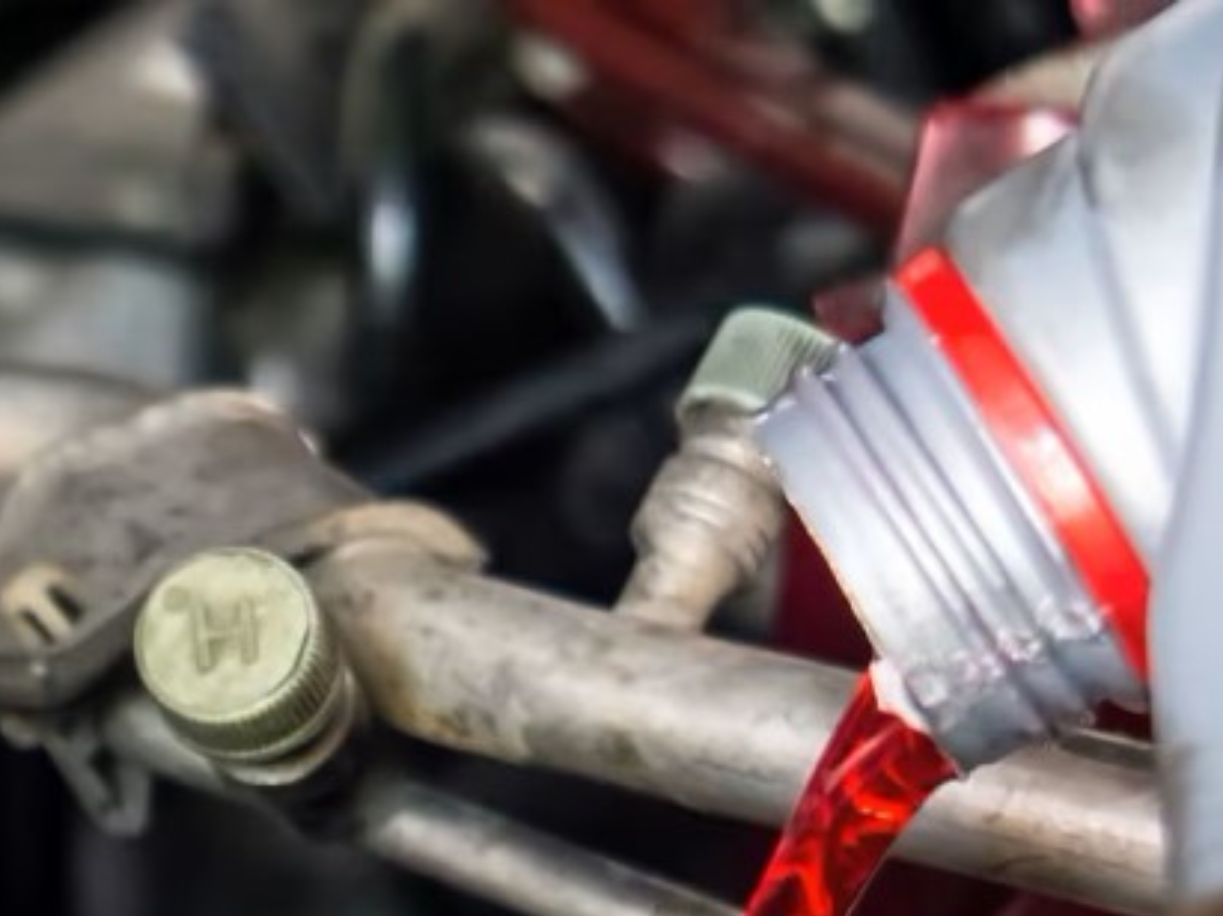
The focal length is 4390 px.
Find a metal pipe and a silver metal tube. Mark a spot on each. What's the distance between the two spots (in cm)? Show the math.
Metal pipe: at (593, 896), depth ≈ 52.2 cm
Silver metal tube: at (709, 727), depth ≈ 49.7 cm
Gap in the image plane ≈ 2.5 cm
Depth gap = 52.2 - 49.7 = 2.5 cm
Total distance = sqrt(gap in the image plane^2 + depth gap^2) = sqrt(2.5^2 + 2.5^2) = 3.5 cm
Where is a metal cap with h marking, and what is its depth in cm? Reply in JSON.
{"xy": [242, 658], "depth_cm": 50.5}
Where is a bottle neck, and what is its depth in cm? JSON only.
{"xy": [962, 521], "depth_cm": 41.8}
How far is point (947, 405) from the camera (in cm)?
42.0
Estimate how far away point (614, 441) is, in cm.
78.1
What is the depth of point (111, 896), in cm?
68.4
